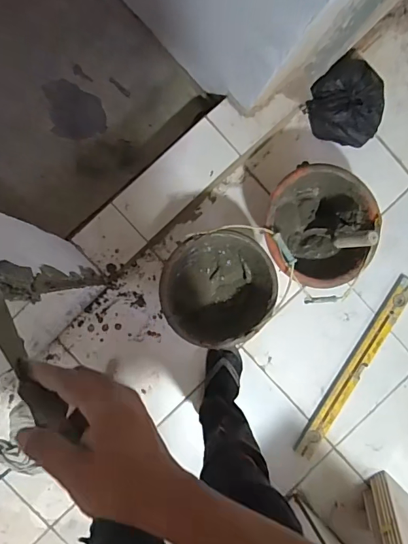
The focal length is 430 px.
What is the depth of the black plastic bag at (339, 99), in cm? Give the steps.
Edge pixels: (314, 136), (379, 75)
Real span ~ 24.0 cm
Apparent span = sqrt((379 - 314)**2 + (136 - 75)**2) = 89 px
Distance from the camera = focal length * real span / apparent span = 430 * 24.0 / 89 = 116.0 cm
